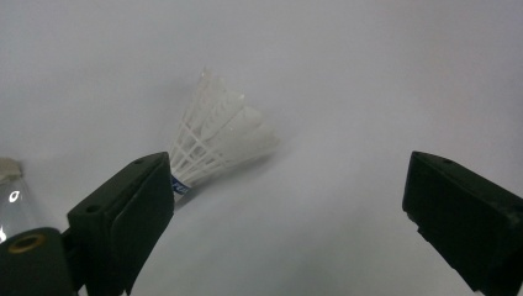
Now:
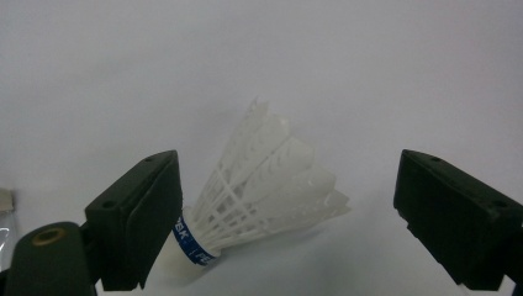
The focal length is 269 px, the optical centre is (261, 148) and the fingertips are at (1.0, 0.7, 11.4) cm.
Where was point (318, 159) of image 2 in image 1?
[264, 117]
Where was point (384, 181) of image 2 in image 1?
[316, 129]
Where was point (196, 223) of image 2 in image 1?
[175, 168]
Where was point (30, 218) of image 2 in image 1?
[37, 182]
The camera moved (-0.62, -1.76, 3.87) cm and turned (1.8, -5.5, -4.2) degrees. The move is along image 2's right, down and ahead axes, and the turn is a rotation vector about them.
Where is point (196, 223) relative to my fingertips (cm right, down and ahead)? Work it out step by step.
Match in image 1: (175, 168)
Lens distortion: small
With the camera's turn undone = (175, 168) rotated by (-1.8, 5.5, 4.2) degrees = (201, 171)
Parallax in y = 171 − 223 = -52 px
Pixels from centre = 171 − 148 = 23 px
Depth = (focal length × move down − pixels from centre × move ahead) ÷ parallax = (269 × (-1.76) − 23 × 3.87) ÷ (-52) = (-473.44 − 89.01) ÷ (-52) = -562.45 ÷ (-52) = 10.8 cm
Right of the camera = (x − centre x) × depth ÷ focal length = (196 − 261) × 10.8 ÷ 269 = -2.6 cm
Down from the camera = (y − centre y) × depth ÷ focal length = (223 − 148) × 10.8 ÷ 269 = 3.0 cm
From the fingertips = (right, down, depth) − fingertips = (-2.6, 3.0, 10.8) − (1.0, 0.7, 11.4) = (-3.6, 2.3, -0.6) cm
Is that point where the fingertips would close? no
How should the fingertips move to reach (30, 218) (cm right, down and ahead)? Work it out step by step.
Match in image 1: (37, 182)
Lens distortion: small
With the camera's turn undone = (37, 182) rotated by (-1.8, 5.5, 4.2) degrees = (75, 173)
Parallax in x = 75 − 30 = 45 px
Pixels from centre = 75 − 261 = -186 px
Depth = (focal length × move right − pixels from centre × move ahead) ÷ parallax = (269 × (-0.62) − (-186) × 3.87) ÷ 45 = (-166.78 − (-719.82)) ÷ 45 = 553.04 ÷ 45 = 12.3 cm
Right of the camera ≈ -10.7 cm
Down from the camera ≈ 3.3 cm
From the fingertips = (right, down, depth) − fingertips = (-10.7, 3.3, 12.3) − (1.0, 0.7, 11.4) = (-11.7, 2.6, 0.9) cm
Is that point where the fingertips would close? no
